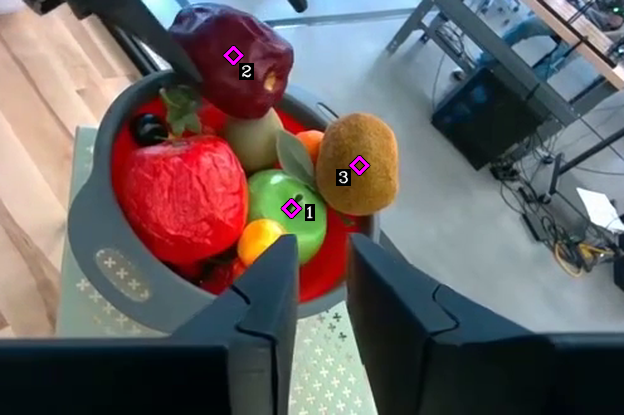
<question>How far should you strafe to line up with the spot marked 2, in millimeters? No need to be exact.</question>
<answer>45 mm left</answer>
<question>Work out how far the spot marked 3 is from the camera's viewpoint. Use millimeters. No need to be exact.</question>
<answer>273 mm</answer>
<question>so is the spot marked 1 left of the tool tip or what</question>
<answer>Yes</answer>
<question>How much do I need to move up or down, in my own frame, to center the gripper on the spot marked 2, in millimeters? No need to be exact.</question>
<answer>43 mm up</answer>
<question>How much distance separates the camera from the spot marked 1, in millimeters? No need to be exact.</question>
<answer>287 mm</answer>
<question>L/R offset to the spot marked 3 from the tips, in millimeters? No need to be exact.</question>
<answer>34 mm right</answer>
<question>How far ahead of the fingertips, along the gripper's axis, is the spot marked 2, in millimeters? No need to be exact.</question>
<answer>158 mm</answer>
